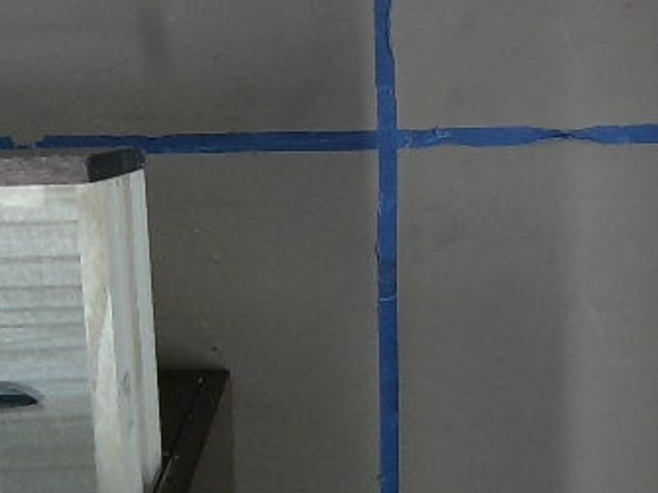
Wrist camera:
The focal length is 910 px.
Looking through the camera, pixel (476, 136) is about 46.6 centimeters away.
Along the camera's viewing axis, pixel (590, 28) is 45.5 centimeters out.
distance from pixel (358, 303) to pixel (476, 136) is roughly 10.7 centimeters
